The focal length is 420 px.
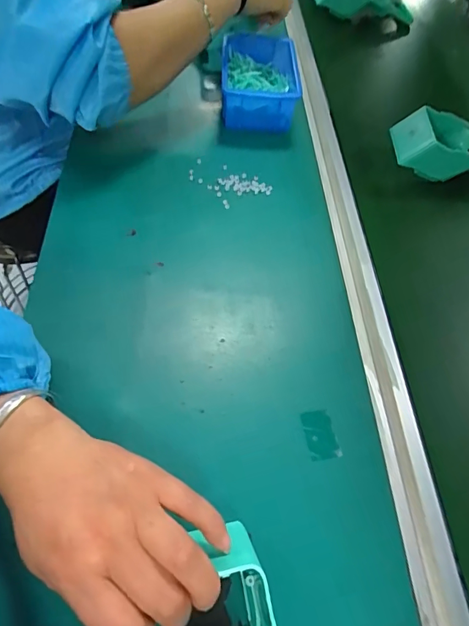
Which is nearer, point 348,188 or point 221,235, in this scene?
point 221,235

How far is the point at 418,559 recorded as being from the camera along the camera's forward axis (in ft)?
0.973

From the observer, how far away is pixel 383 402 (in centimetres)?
36.5

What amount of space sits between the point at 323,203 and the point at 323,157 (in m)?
0.079

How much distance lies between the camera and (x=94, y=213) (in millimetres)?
434

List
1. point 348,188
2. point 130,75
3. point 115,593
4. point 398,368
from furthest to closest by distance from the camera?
point 348,188 > point 130,75 > point 398,368 > point 115,593

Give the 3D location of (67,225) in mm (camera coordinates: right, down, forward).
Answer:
(-164, -86, 414)

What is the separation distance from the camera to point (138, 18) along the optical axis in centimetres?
46.1

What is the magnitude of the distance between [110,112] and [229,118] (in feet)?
0.501

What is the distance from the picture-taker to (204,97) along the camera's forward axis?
2.053 feet

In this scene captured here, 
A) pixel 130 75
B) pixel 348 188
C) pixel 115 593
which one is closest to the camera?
pixel 115 593

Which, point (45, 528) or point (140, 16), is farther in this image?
point (140, 16)

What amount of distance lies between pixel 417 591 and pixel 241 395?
0.180m

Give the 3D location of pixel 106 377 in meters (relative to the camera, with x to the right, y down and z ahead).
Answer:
(-0.108, 0.054, 0.353)

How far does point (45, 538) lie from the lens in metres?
0.213

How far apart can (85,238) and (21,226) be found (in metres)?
0.381

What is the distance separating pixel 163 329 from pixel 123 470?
162 mm

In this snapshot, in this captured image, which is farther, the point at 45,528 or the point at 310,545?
the point at 310,545

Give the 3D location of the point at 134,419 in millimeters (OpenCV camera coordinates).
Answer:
(-80, 85, 334)

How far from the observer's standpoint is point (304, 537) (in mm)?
307

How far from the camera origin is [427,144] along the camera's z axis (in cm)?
51.0

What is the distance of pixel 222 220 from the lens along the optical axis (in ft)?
1.535

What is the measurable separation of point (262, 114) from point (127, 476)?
1.543 feet
